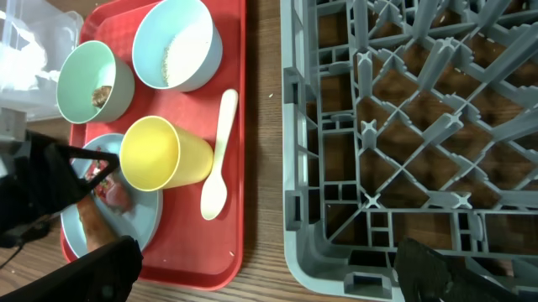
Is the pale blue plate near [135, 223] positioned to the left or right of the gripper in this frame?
Left, I think.

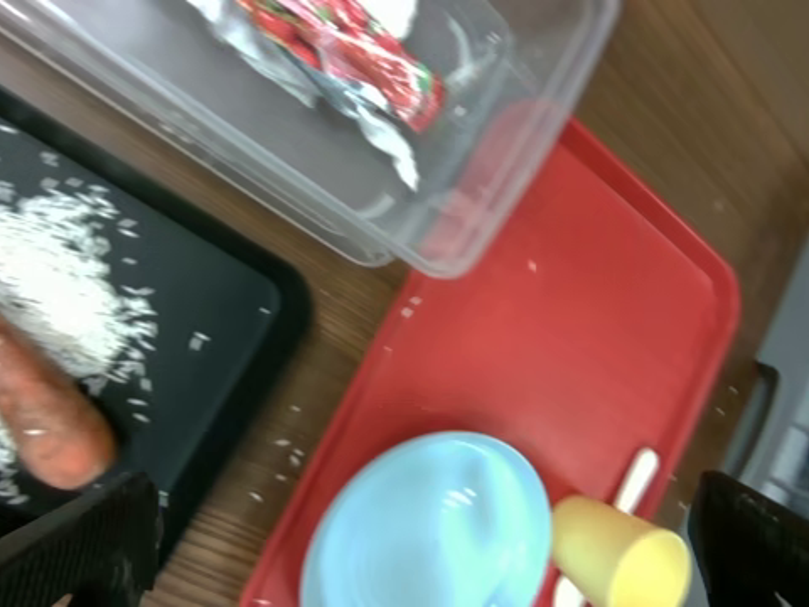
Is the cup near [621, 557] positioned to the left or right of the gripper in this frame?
Right, I think.

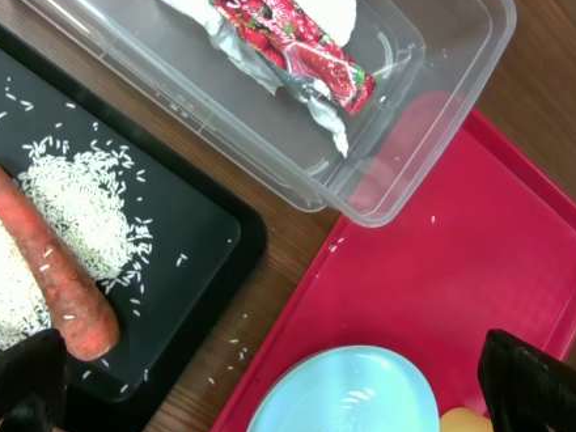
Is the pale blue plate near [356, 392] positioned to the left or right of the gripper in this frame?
Right, I think.

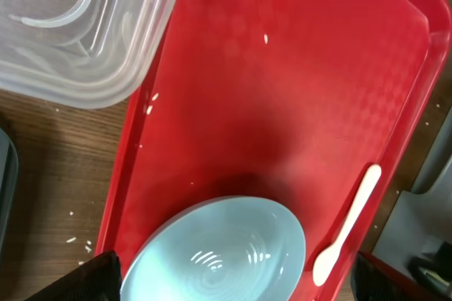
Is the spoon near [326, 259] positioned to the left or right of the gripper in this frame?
Right, I think.

